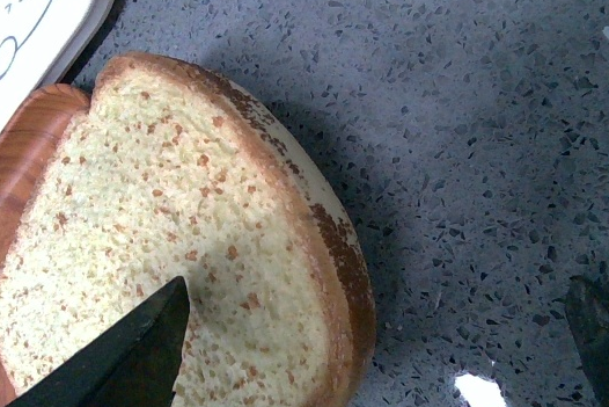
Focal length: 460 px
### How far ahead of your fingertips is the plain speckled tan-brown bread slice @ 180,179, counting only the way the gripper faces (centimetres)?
The plain speckled tan-brown bread slice @ 180,179: 1.6 centimetres.

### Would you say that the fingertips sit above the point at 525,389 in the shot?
Yes.

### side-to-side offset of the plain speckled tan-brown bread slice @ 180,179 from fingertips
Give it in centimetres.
That's 4.2 centimetres to the left.

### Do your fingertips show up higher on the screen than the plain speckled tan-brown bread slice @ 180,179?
No.

